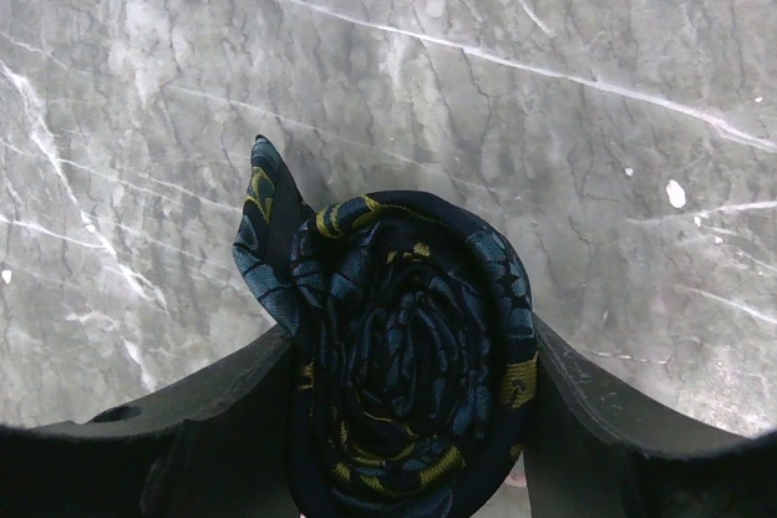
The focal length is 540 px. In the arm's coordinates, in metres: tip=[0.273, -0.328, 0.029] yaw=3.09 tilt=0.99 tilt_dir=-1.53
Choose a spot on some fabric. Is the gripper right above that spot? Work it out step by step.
Fabric: at (386, 275)
Where the gripper would land: (423, 320)
Error right in the image: about -0.004 m
Error up in the image: about 0.011 m
Image right, in the arm's axes = (cos(yaw), sin(yaw)) = (cos(3.09), sin(3.09)) = (-0.999, 0.052)
Image up, in the arm's axes = (-sin(yaw), cos(yaw)) = (-0.052, -0.999)
Move = error right * image right + error up * image up = -0.004 * (-0.999, 0.052) + 0.011 * (-0.052, -0.999) = (0.003, -0.011) m
Goal = tip + move = (0.273, -0.328) + (0.003, -0.011) = (0.276, -0.339) m
Distance to move = sqrt(0.003^2 + (-0.011)^2) = 0.011 m
Lined up (within 0.02 m)? 0.011 < 0.02, so yes
